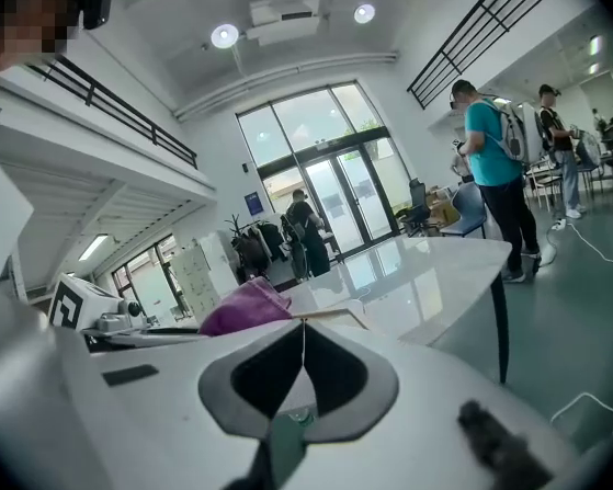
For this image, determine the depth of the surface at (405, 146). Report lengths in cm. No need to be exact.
Around 348 cm.
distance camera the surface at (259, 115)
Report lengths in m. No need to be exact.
About 3.54 m.
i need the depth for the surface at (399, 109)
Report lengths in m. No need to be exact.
3.41 m from the camera.
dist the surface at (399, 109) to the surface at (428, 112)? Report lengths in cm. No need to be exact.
It comes to 81 cm.
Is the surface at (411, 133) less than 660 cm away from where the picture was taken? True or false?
true
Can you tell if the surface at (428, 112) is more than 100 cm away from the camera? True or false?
true
